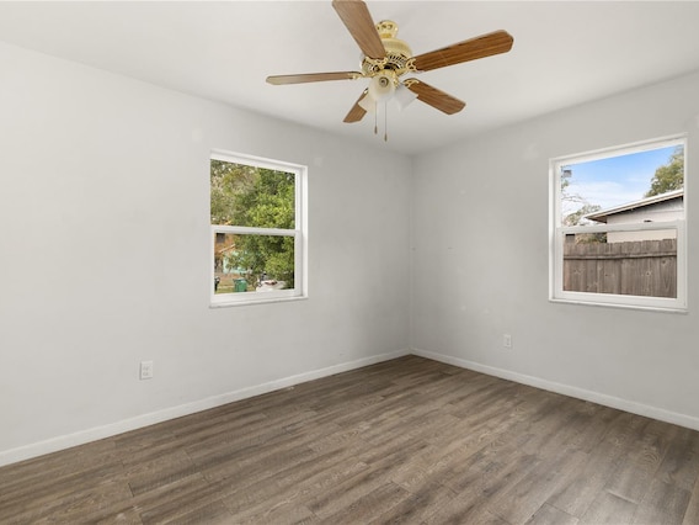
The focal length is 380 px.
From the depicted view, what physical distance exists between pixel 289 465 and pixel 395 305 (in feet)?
8.66

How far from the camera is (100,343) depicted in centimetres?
268

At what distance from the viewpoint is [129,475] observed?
222 centimetres

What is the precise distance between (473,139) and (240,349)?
323 centimetres

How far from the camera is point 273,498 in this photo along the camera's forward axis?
1.99 m

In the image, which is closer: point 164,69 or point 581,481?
point 581,481

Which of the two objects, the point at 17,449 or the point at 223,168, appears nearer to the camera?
the point at 17,449

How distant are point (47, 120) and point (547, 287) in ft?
13.6

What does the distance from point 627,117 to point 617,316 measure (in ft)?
5.31

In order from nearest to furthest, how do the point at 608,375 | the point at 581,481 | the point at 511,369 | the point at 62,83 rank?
the point at 581,481 < the point at 62,83 < the point at 608,375 < the point at 511,369

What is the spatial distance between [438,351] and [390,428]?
189cm

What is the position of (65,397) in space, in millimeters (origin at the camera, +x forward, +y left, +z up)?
(2550, 1881, -895)

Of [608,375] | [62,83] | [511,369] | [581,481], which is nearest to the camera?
[581,481]

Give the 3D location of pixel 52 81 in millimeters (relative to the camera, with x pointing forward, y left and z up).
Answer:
(2517, 1943, 1181)

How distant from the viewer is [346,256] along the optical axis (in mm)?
4159

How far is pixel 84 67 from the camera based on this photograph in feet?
8.59

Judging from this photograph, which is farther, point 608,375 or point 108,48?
point 608,375

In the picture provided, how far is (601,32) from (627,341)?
230 centimetres

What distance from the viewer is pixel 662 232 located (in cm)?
290

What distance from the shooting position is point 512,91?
2977mm

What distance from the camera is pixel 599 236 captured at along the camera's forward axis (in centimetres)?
328

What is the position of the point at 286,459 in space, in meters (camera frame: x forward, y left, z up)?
(2.37, 0.39, -1.23)

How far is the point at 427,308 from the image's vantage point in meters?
4.61
